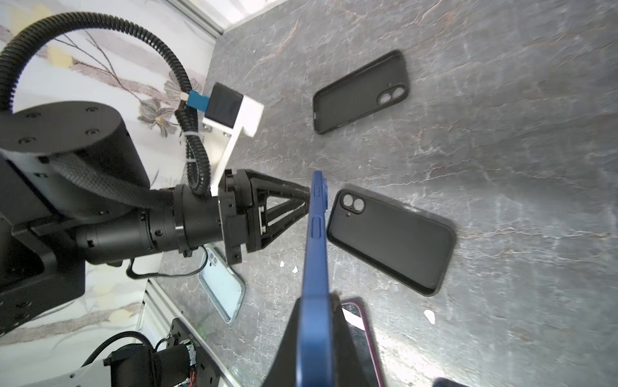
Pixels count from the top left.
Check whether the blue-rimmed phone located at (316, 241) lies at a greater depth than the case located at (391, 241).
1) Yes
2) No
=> 2) No
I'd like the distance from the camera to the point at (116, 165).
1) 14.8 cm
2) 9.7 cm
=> 1) 14.8 cm
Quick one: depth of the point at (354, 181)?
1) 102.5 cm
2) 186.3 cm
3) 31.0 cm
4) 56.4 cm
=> 3) 31.0 cm
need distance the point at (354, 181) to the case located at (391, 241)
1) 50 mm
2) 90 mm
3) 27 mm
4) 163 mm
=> 2) 90 mm
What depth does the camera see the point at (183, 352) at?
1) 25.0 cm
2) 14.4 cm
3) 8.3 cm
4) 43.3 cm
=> 4) 43.3 cm
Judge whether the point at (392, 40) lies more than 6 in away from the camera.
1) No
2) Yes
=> 2) Yes
